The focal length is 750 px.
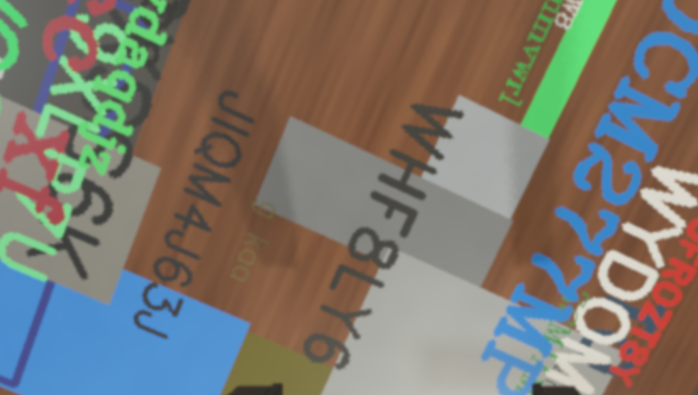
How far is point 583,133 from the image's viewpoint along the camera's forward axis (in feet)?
0.554

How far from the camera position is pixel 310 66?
175mm

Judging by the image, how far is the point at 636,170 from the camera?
6.63 inches

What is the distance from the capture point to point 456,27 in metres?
0.169

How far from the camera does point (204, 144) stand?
0.181m

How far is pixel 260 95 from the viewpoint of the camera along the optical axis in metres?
0.178

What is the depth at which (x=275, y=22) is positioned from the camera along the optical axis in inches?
6.88

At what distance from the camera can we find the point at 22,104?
18.5 centimetres
